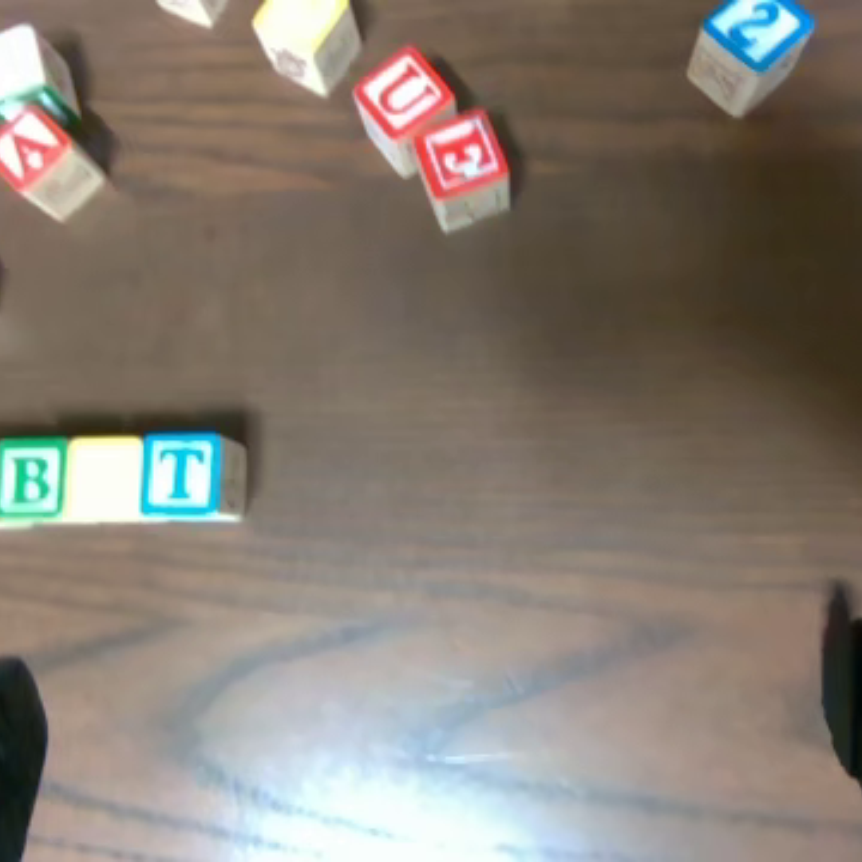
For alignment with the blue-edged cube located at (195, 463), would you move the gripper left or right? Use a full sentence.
In the photo, the blue-edged cube located at (195, 463) is found to the left of the gripper.
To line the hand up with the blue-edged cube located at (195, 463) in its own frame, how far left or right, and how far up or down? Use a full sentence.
The sideways and vertical offset from the gripper's axis to the blue-edged cube located at (195, 463) is 0.083 m to the left and 0.058 m down.
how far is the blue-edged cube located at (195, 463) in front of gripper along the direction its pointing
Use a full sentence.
Along where the gripper points, the separation between its tips and the blue-edged cube located at (195, 463) is 0.180 m.
